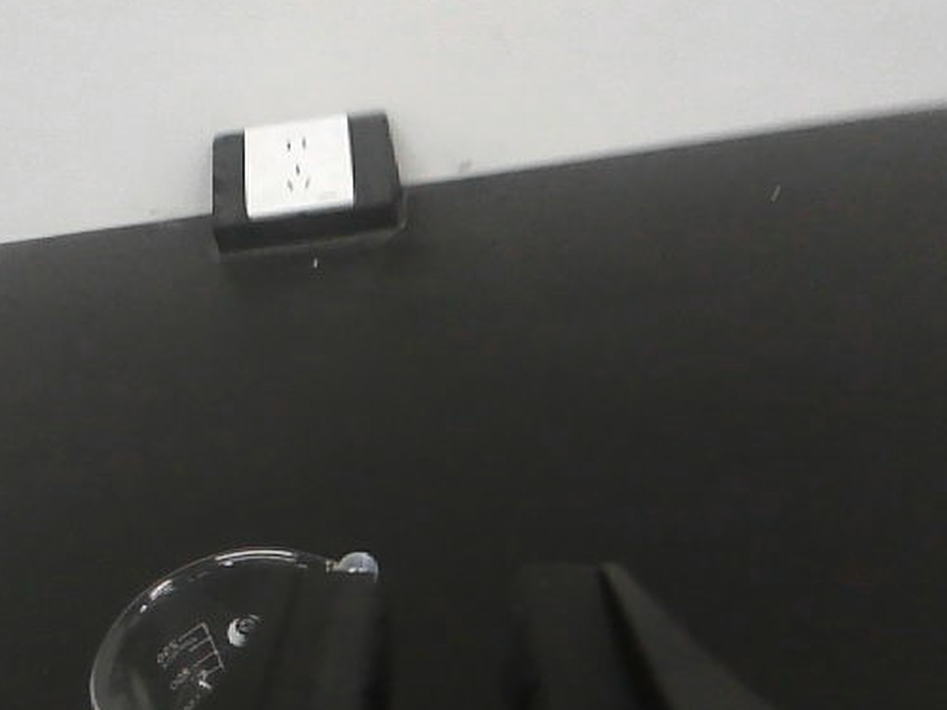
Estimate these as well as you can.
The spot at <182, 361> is 0.0 cm above the table.
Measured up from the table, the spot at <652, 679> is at 22.8 cm.
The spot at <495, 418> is 0.0 cm above the table.
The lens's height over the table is 30.3 cm.
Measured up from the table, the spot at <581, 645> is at 22.4 cm.
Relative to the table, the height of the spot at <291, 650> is 22.9 cm.
